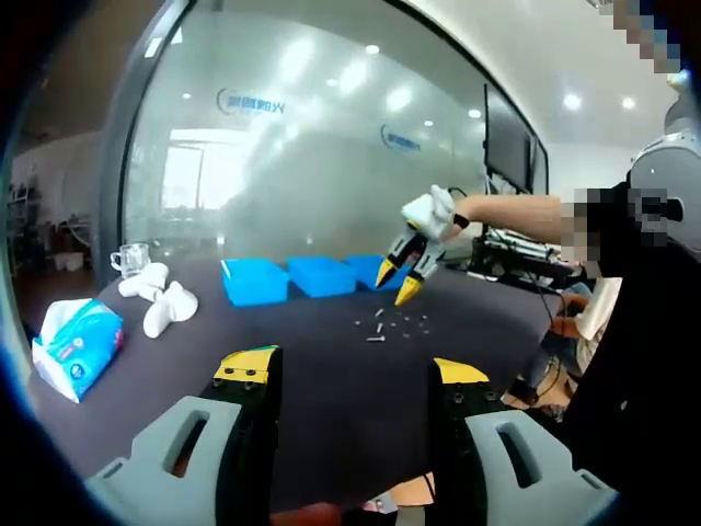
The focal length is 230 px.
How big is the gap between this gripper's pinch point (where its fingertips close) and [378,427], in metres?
0.113

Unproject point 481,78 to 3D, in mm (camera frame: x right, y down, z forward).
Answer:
(1022, -1456, 1263)

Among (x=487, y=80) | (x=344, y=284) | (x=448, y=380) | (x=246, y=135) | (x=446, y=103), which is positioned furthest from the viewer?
(x=487, y=80)

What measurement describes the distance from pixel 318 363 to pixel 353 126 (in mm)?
837

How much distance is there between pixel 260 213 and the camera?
2.280 ft

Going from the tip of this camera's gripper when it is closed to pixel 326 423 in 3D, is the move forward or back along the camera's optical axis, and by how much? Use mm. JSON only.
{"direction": "forward", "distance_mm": 43}

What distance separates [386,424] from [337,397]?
0.193 feet

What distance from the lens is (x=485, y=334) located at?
1.141ft

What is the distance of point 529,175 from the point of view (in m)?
1.001

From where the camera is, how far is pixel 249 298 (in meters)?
0.395

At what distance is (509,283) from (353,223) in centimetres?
63.6

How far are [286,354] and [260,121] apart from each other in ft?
2.300

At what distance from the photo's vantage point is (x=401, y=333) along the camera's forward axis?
0.353 m

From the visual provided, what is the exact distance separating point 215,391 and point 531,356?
0.401m

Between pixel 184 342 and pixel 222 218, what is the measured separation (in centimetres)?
49.1

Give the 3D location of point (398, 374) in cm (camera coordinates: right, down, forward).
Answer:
(5.0, 14.1, 25.0)

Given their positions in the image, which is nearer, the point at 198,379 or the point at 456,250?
the point at 198,379

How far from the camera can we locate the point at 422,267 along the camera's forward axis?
0.384 metres

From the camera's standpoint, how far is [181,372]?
18.3 centimetres

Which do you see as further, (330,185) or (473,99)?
(473,99)

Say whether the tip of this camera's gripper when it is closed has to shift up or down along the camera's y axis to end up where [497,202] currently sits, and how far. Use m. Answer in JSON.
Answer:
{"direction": "up", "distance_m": 0.149}

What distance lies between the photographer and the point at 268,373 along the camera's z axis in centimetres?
8.2

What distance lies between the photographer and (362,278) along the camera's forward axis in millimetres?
609

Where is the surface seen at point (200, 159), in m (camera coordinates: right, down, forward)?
(-0.475, -0.297, 0.547)

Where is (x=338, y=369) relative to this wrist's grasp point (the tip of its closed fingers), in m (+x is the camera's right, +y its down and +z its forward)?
(-0.018, 0.084, 0.127)

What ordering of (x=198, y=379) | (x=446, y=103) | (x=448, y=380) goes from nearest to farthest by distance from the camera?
(x=448, y=380) < (x=198, y=379) < (x=446, y=103)

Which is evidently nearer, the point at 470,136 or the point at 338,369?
the point at 338,369
